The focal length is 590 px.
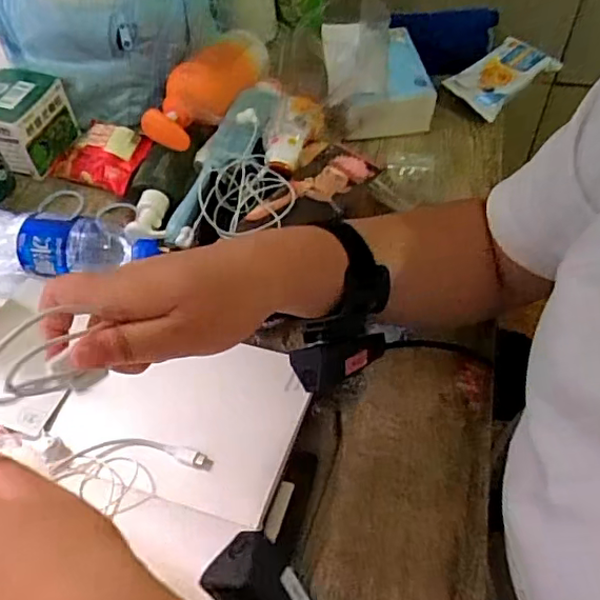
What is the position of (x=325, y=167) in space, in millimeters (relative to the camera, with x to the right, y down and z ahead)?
(25, -129, 573)

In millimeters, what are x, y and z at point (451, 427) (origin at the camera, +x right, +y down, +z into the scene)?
(118, 100, 459)

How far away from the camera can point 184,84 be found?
0.618 meters

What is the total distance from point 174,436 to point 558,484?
0.256 metres

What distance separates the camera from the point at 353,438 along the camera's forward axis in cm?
45.3

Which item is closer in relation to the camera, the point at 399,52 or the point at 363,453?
the point at 363,453

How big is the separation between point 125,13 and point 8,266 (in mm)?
274

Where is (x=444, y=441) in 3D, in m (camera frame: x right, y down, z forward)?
(0.111, 0.109, 0.452)

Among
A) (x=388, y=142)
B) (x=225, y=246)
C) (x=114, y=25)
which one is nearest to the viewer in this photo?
(x=225, y=246)

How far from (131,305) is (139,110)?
18.26 inches

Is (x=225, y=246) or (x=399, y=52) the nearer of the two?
(x=225, y=246)

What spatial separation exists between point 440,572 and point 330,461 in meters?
0.105

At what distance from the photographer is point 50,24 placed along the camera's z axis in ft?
1.935

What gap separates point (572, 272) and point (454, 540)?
0.200 meters

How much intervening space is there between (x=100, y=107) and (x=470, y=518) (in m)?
0.586

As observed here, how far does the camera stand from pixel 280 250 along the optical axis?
35.1cm

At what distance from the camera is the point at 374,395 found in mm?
474

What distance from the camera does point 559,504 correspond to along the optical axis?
296 mm

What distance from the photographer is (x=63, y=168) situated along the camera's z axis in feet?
2.159

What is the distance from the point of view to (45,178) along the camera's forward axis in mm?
655

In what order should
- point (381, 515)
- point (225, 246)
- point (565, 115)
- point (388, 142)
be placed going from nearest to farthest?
1. point (225, 246)
2. point (381, 515)
3. point (388, 142)
4. point (565, 115)

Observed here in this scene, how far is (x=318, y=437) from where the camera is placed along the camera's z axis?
1.475 feet

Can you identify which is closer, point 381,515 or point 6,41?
point 381,515
